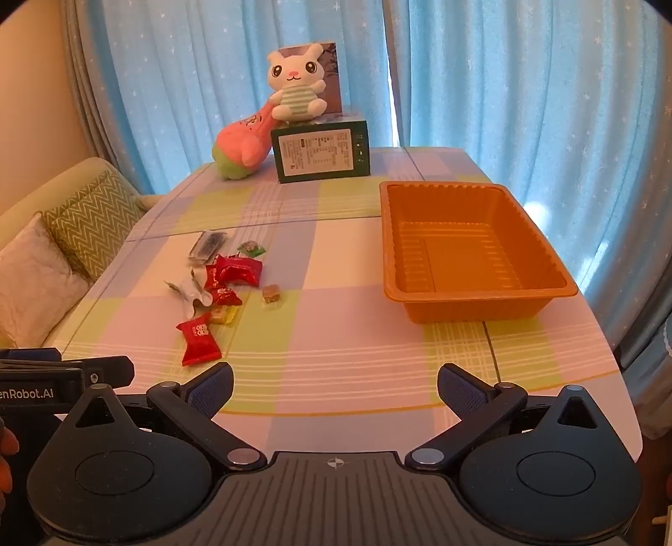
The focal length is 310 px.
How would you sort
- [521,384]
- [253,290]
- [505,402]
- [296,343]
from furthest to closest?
[253,290], [296,343], [521,384], [505,402]

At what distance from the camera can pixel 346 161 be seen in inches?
24.82

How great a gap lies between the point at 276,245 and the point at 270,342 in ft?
0.63

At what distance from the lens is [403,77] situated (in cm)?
69.7

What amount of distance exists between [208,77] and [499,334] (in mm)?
1141

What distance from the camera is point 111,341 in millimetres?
363

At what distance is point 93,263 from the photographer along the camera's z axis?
3.257 feet

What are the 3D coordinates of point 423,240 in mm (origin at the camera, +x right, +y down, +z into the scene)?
(134, -76, 457)

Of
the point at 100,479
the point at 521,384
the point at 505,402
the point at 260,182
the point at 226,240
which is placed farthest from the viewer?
the point at 260,182

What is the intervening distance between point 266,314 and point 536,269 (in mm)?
341

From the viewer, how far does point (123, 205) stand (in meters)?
1.09

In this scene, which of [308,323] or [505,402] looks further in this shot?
[308,323]

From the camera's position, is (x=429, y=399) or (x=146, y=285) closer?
(x=429, y=399)

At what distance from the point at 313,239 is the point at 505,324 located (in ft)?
1.00

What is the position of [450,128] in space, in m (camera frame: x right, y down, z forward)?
(0.345, -0.480, 0.801)

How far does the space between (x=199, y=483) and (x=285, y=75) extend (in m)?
0.70

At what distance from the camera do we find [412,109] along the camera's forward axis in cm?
78.8

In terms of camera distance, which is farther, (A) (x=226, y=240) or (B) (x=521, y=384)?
(A) (x=226, y=240)

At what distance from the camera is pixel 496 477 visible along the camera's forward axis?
0.04m

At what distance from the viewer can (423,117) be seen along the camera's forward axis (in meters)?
0.81

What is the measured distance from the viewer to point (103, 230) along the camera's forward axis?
100.9 centimetres

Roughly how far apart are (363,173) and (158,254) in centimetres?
44.8

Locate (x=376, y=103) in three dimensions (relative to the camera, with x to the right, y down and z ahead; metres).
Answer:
(0.118, -0.520, 0.759)
